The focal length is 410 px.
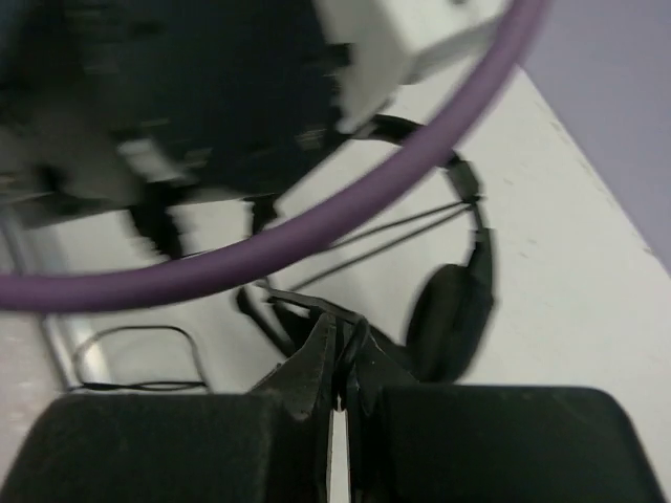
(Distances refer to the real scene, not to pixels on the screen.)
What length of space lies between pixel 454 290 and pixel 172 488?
0.863ft

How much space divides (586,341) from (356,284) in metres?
0.31

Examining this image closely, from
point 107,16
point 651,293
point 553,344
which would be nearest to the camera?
point 107,16

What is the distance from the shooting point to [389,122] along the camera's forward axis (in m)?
0.28

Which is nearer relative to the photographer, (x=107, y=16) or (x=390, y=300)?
(x=107, y=16)

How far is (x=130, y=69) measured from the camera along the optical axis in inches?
3.30

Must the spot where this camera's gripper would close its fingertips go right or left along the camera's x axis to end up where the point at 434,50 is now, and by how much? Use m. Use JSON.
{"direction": "right", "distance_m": 0.033}

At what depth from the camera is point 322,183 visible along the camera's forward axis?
0.51 meters

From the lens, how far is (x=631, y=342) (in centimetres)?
54.2

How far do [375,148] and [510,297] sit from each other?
0.848ft

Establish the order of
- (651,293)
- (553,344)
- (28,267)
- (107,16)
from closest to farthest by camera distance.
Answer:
(107,16), (28,267), (553,344), (651,293)

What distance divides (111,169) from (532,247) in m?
0.55

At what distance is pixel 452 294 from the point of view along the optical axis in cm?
27.6

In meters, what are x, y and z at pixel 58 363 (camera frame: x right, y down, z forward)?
(-0.260, 0.100, 0.376)

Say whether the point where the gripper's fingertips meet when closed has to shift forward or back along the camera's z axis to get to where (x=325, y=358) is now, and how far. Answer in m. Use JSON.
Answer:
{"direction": "back", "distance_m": 0.052}

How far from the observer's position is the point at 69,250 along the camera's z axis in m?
0.41

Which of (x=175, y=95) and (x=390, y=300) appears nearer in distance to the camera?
(x=175, y=95)

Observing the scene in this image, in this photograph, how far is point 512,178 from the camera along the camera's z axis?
23.06 inches

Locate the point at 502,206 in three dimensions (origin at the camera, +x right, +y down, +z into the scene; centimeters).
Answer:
(22.3, -6.5, 56.5)

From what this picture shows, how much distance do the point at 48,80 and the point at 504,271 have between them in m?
0.52

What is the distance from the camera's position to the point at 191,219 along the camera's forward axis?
17.88 inches

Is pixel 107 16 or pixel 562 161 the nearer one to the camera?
pixel 107 16

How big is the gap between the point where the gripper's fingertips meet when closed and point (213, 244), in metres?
0.34

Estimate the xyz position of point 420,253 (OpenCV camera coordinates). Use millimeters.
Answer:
(99, -2, 511)

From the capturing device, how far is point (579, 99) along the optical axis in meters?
0.61

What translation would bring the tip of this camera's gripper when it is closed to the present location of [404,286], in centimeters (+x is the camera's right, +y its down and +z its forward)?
(7.7, 1.5, 34.1)

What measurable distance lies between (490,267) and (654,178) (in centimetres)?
45.7
